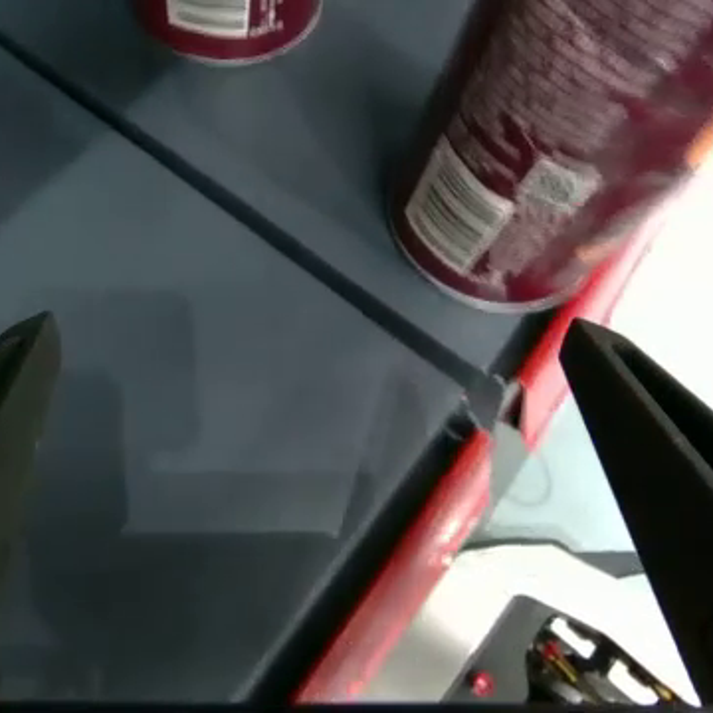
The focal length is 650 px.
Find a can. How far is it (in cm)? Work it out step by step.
Location: (230, 32)
Edge pixels: (149, 32), (309, 32)
Size in pixels = 309 - 149 = 160 px
Actual size ≈ 5.3 cm
Depth = focal length * actual size / size in pixels = 650 * 5.3 / 160 = 21.5 cm
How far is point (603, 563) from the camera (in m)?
0.88
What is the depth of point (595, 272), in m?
0.20
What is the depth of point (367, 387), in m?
0.18
